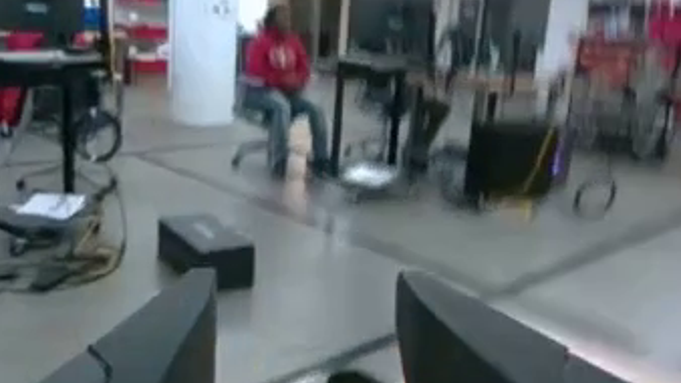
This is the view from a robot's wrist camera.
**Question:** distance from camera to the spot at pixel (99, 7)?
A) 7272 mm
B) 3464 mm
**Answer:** B)

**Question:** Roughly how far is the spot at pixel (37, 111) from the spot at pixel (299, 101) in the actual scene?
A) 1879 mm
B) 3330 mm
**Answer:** A)

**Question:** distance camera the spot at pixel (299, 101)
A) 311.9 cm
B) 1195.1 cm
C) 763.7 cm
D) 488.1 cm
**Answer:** D)

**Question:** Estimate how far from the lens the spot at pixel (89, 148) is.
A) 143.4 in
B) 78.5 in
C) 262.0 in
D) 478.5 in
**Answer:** A)

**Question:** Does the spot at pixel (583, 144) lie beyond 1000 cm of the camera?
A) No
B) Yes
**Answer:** A)

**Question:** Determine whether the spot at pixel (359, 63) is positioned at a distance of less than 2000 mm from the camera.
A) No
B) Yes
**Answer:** A)

